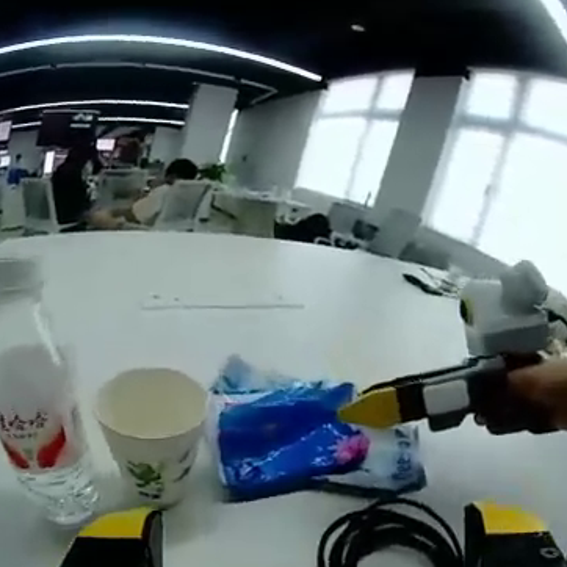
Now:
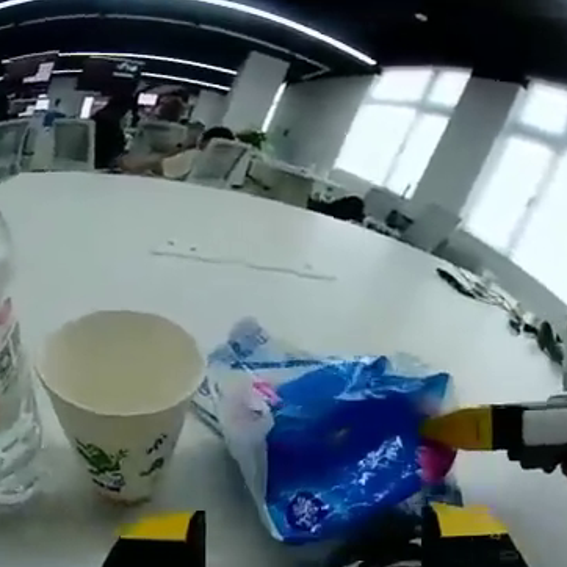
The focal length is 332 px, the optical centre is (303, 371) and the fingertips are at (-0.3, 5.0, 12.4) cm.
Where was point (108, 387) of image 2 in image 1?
[141, 423]
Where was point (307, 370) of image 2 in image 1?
[275, 390]
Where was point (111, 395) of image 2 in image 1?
[150, 425]
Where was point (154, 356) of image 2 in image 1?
[172, 396]
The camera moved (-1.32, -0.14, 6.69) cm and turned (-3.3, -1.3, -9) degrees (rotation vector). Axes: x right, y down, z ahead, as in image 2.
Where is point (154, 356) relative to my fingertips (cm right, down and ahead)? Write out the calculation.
Same point in image 1: (172, 396)
Lens distortion: small
With the camera's turn undone = (172, 396) rotated by (3.3, 1.3, 9) degrees = (180, 357)
Shift in x = 180 - 154 = 26 px
Pixels from centre = 180 - 303 = -123 px
Depth = (focal length · move right - pixels from centre · move ahead) / shift = (332 · (-1.32) - (-123) · 6.69) / 26 = (-438.24 - (-822.87)) / 26 = 384.63 / 26 = 14.8 cm
Right of the camera ≈ -7.2 cm
Down from the camera ≈ -0.7 cm
From the fingertips = (right, down, depth) - fingertips = (-7.2, -0.7, 14.8) - (-0.3, 5.0, 12.4) = (-6.9, -5.7, 2.4) cm
Would the fingertips close on that exact spot? no
